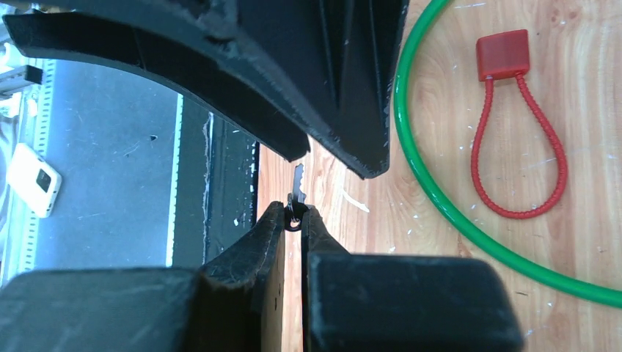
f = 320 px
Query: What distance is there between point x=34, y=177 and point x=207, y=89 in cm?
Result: 62.6 cm
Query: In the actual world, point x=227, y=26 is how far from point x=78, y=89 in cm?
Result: 61.5 cm
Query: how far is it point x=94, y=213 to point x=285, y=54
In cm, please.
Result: 51.6 cm
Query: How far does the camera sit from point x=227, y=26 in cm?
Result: 6.3 cm
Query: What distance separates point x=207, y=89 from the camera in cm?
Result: 13.1 cm
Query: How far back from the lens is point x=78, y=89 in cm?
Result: 53.5 cm
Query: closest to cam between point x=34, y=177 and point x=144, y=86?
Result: Point x=144, y=86
